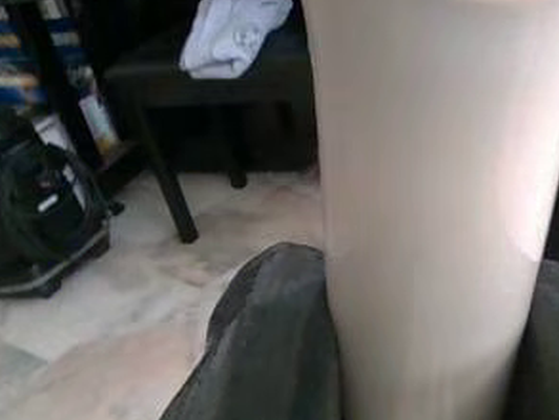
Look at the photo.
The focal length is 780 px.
I want to know how far pixel (514, 96) is from the camera.
[A] 5.9 cm
[B] 3.0 cm
-> A
What's the 3D distance pixel (426, 186) to pixel (365, 220)?
-> 0.7 cm.
Guess how far pixel (451, 327) is from the lens.
[A] 3.8 cm
[B] 25.0 cm
[C] 7.1 cm
[D] 13.4 cm
-> C
